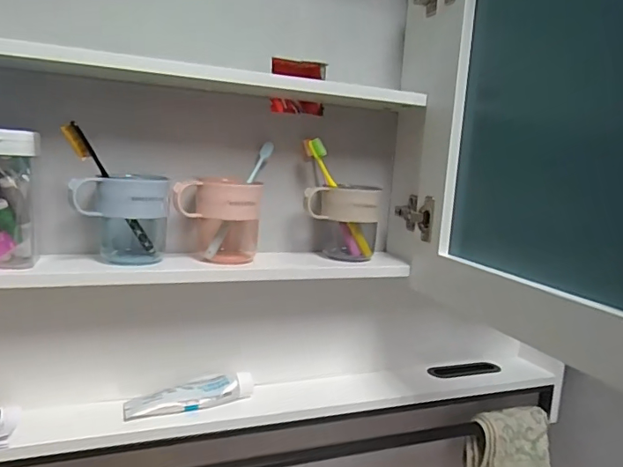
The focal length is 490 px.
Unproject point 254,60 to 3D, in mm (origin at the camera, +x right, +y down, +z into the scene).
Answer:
(-84, -253, 718)

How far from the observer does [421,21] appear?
693mm

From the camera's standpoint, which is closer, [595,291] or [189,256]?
[595,291]

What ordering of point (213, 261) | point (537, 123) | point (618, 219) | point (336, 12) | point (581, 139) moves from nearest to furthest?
point (618, 219)
point (581, 139)
point (537, 123)
point (213, 261)
point (336, 12)

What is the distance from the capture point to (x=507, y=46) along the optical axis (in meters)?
0.603

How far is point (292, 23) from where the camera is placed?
70.0 centimetres

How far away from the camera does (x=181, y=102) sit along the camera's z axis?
27.16 inches

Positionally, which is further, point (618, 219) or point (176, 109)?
point (176, 109)

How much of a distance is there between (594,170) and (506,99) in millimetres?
176

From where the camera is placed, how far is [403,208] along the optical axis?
27.86 inches

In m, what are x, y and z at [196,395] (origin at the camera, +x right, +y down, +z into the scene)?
(-0.151, 0.213, 0.646)

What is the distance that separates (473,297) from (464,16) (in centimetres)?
33.3

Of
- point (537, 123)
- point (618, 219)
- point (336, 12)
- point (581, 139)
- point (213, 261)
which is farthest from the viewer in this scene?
point (336, 12)

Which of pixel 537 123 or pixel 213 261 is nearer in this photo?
pixel 537 123

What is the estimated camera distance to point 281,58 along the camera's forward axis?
2.230 feet

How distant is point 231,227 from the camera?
25.06 inches

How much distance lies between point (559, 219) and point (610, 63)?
164mm

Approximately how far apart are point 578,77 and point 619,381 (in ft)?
0.989

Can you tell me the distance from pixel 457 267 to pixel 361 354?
1.045 feet

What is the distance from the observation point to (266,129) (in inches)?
27.70

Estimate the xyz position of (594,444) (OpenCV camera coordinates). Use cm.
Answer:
(45.1, 33.7, 79.2)

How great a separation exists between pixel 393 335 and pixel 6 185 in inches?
23.22

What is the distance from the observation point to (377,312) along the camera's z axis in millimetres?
820
